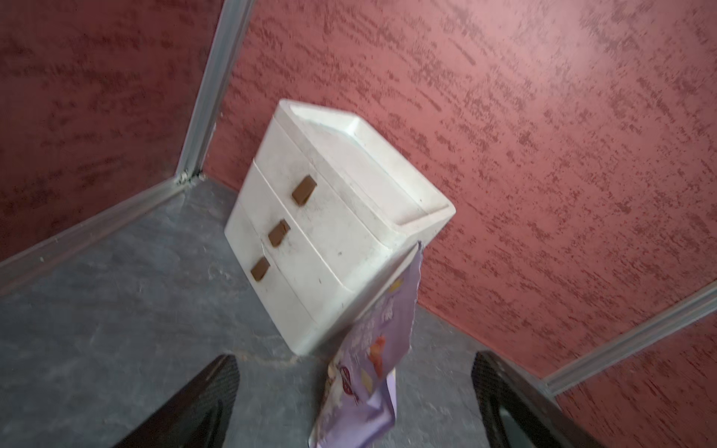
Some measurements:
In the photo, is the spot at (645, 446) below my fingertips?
Yes.
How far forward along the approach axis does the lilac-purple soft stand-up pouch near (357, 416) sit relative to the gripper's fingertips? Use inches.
3.8in.
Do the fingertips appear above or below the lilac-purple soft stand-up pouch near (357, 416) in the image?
Above.
